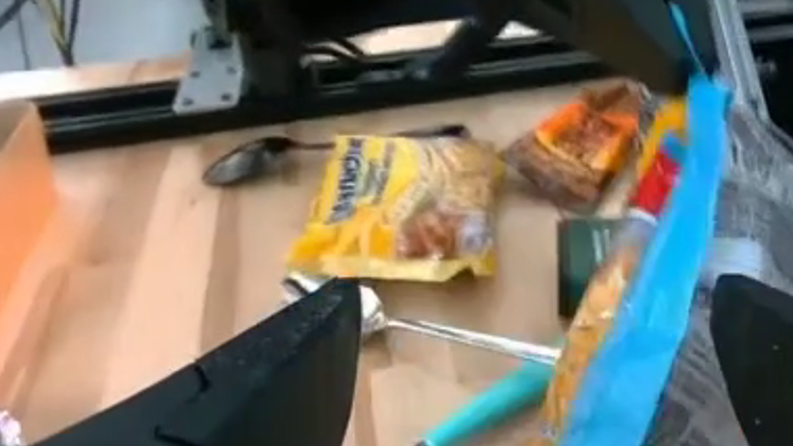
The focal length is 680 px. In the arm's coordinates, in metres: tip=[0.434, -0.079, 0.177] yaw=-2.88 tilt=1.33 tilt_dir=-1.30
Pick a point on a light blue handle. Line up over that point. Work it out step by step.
Light blue handle: pixel (516, 394)
Spot straight below the gripper: below the picture
Offset right in the picture ≈ 0.000 m
Offset up in the picture ≈ 0.128 m
Picture right, in the arm's axes = (cos(yaw), sin(yaw)) = (cos(-2.88), sin(-2.88)) = (-0.966, -0.259)
Picture up, in the arm's axes = (-sin(yaw), cos(yaw)) = (0.259, -0.966)
Move = offset right × picture right + offset up × picture up = 0.000 × (-0.966, -0.259) + 0.128 × (0.259, -0.966) = (0.033, -0.124) m
Target = tip + move = (0.434, -0.079) + (0.033, -0.124) = (0.467, -0.203) m
Distance to move = √(0.033² + (-0.124)²) = 0.128 m
Lined up before the move (within 0.02 m)? 0.128 ≥ 0.02, so no
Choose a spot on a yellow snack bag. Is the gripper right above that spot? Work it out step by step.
Yellow snack bag: pixel (403, 203)
Spot straight below the gripper: below the picture
Offset right in the picture ≈ -0.061 m
Offset up in the picture ≈ 0.247 m
Picture right, in the arm's axes = (cos(yaw), sin(yaw)) = (cos(-2.88), sin(-2.88)) = (-0.966, -0.259)
Picture up, in the arm's axes = (-sin(yaw), cos(yaw)) = (0.259, -0.966)
Move = offset right × picture right + offset up × picture up = -0.061 × (-0.966, -0.259) + 0.247 × (0.259, -0.966) = (0.123, -0.223) m
Target = tip + move = (0.434, -0.079) + (0.123, -0.223) = (0.557, -0.302) m
Distance to move = √(0.123² + (-0.223)²) = 0.255 m
Lined up (within 0.02 m)? 0.255 ≥ 0.02, so no
